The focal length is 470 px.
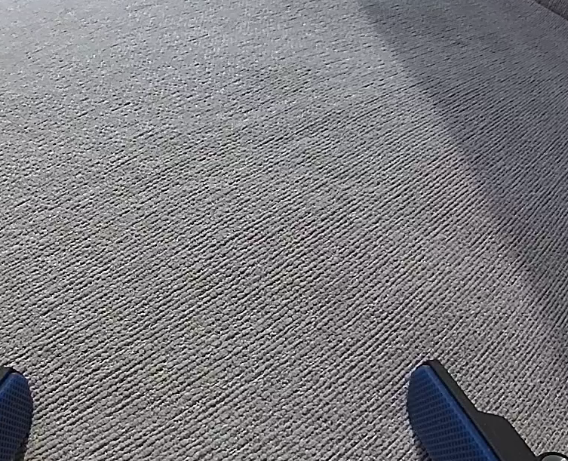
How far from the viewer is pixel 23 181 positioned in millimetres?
158

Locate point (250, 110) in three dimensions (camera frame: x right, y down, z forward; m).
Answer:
(-0.013, -0.051, 0.191)

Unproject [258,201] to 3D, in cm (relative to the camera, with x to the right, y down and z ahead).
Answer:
(-0.9, -1.0, 16.0)

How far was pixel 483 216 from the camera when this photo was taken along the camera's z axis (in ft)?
0.539

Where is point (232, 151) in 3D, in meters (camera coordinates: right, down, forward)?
(-0.019, -0.030, 0.175)

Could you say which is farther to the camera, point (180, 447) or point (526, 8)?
point (526, 8)

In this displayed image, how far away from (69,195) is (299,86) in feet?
0.364

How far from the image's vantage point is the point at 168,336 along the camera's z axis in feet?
0.415

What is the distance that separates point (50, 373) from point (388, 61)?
0.207 m

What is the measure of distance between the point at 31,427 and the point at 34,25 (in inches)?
9.49

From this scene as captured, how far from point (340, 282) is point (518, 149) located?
0.376 ft

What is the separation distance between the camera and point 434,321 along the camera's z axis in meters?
0.136

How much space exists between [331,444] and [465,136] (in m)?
0.143

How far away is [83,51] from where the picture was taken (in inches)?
8.55

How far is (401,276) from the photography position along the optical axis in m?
0.145

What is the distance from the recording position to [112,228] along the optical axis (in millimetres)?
148

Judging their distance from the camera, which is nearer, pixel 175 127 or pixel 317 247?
pixel 317 247

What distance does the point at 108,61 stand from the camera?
21.2 cm

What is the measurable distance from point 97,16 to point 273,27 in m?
0.107

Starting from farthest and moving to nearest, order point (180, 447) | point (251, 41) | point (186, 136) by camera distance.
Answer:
point (251, 41)
point (186, 136)
point (180, 447)

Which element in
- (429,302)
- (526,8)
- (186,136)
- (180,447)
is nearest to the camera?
(180,447)

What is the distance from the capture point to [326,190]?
165 mm

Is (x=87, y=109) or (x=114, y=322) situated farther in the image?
(x=87, y=109)
